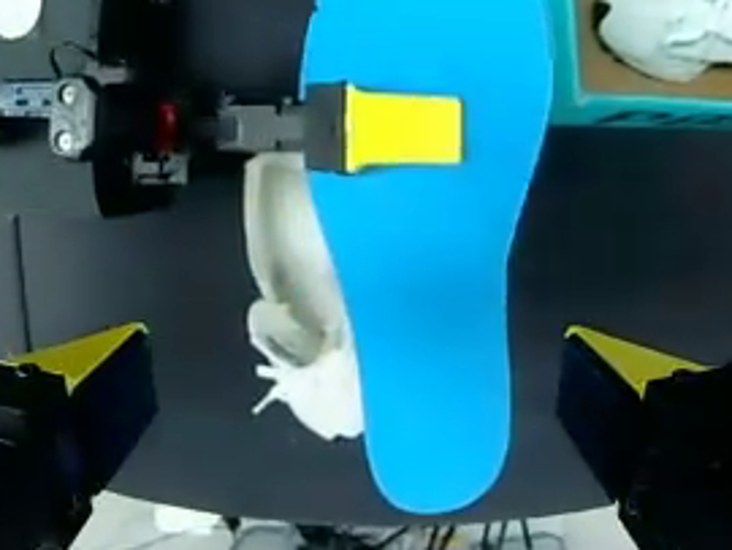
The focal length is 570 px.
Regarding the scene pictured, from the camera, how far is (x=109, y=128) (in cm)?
14.0

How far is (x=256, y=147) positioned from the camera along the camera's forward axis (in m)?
0.174

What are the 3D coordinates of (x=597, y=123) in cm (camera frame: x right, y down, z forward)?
(20.9, -12.8, 47.3)

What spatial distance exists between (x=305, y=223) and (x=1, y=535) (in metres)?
0.411

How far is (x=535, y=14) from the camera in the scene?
17.7 centimetres

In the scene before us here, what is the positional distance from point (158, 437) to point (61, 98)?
0.554 m

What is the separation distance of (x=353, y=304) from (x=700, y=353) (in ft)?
1.580

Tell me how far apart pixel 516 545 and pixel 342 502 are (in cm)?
84.4

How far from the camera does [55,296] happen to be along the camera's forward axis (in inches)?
23.19

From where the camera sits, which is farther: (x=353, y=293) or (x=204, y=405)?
(x=204, y=405)

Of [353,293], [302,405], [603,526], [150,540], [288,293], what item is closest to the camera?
[353,293]

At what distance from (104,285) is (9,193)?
432 millimetres

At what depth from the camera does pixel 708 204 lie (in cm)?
49.9

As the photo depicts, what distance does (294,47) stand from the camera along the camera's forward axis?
511 mm

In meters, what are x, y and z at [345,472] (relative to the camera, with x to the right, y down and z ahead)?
(-0.021, 0.213, 0.588)

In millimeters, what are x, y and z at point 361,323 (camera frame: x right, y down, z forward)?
(-1, 18, 211)

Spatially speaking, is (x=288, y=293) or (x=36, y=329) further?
(x=36, y=329)

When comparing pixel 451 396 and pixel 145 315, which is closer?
pixel 451 396

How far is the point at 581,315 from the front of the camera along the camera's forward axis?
532mm

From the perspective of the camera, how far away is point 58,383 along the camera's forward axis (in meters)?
0.083

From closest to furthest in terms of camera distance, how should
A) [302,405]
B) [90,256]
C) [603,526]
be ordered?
[302,405], [90,256], [603,526]

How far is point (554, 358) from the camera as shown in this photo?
1.782 ft

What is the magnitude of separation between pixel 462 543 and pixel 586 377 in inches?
53.68
